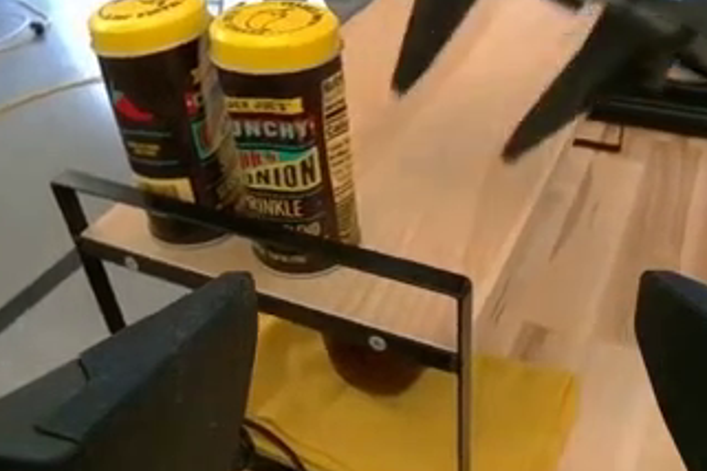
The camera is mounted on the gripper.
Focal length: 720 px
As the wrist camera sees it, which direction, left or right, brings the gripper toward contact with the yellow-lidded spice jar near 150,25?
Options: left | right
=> left
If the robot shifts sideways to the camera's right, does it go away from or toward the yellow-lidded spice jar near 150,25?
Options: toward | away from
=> away from
